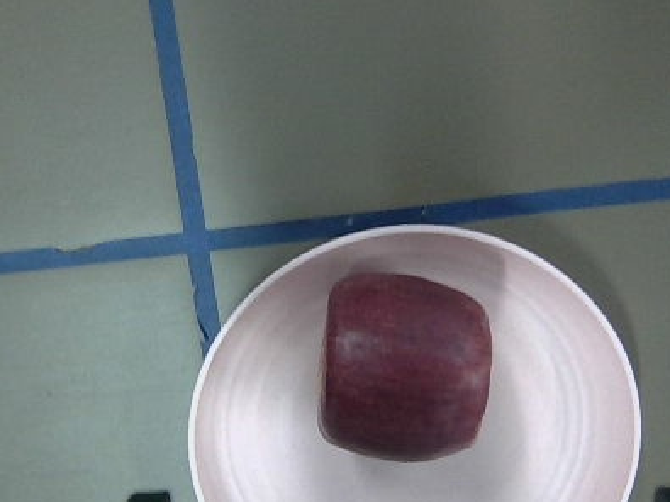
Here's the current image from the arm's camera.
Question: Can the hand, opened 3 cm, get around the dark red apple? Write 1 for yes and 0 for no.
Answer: 0

